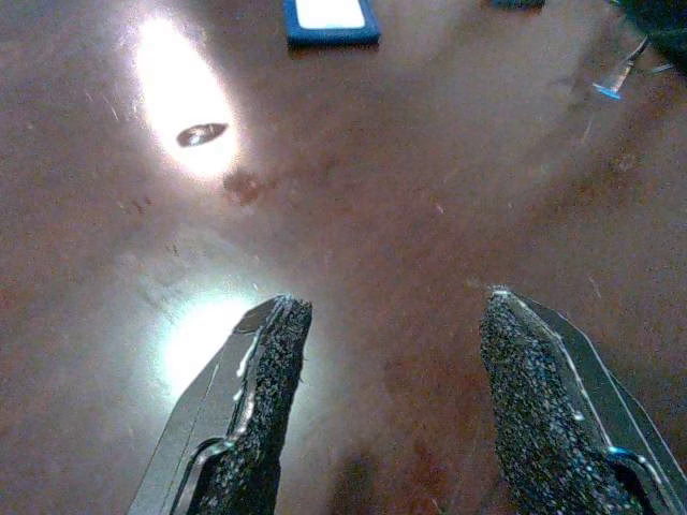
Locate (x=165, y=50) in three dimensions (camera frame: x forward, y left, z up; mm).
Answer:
(282, 118, 135)

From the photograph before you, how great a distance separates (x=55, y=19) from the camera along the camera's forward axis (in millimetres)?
306

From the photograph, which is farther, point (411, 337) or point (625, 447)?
point (411, 337)

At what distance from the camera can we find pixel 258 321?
8.8 centimetres

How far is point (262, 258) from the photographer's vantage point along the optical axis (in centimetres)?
18.1

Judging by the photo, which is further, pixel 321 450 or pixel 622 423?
pixel 321 450

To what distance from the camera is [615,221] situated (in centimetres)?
19.4

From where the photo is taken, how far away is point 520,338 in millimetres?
85

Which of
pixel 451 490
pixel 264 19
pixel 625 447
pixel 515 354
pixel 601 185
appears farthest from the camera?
pixel 264 19

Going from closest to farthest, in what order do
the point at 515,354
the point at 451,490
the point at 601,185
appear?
1. the point at 515,354
2. the point at 451,490
3. the point at 601,185

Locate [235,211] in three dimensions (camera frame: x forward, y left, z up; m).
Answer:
(0.197, 0.050, 0.020)

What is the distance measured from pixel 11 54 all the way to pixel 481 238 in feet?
1.02

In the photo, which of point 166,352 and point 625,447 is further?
point 166,352

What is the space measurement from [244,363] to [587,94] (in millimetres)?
263

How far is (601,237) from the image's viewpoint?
18.8 cm

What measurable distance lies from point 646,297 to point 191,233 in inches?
7.42

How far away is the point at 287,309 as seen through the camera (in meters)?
0.09

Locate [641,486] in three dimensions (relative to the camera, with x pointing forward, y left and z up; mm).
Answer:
(58, -40, -31)

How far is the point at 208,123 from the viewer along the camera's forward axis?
236mm

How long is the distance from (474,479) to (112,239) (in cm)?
16.8

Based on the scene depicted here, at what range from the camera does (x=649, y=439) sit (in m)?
0.06

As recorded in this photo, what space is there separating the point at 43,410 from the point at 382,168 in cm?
16.7

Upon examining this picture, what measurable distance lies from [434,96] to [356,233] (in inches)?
4.51
